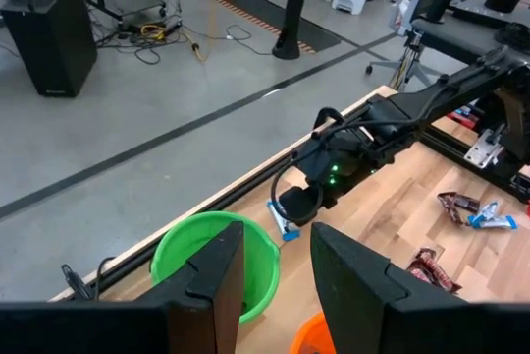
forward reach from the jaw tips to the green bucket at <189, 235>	320 millimetres.
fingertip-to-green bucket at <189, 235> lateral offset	101 millimetres left.
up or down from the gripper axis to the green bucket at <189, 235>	Down.
